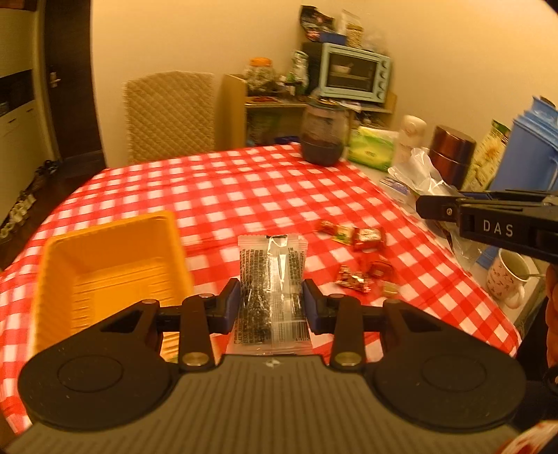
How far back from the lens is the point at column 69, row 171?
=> 220.4 centimeters
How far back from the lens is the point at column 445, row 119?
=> 100.6 centimeters
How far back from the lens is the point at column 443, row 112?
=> 100.4 centimeters
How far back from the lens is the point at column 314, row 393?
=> 4.8 centimeters
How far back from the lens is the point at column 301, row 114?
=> 152.1 centimeters
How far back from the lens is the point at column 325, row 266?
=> 39.3 centimeters
